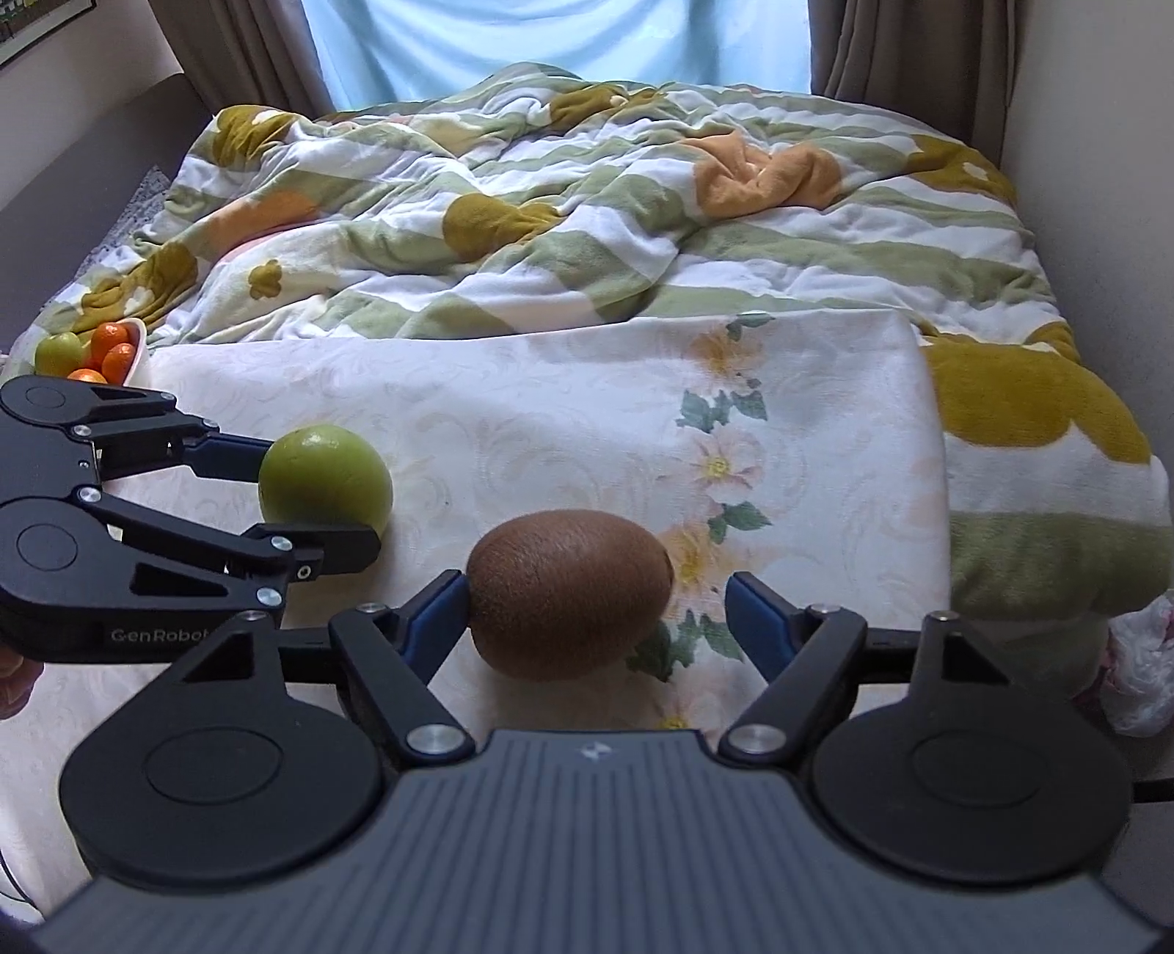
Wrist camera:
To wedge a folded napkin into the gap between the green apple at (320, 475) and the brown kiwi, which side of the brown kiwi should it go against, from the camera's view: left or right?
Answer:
Left.
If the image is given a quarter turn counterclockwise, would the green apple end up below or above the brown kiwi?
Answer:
Below.
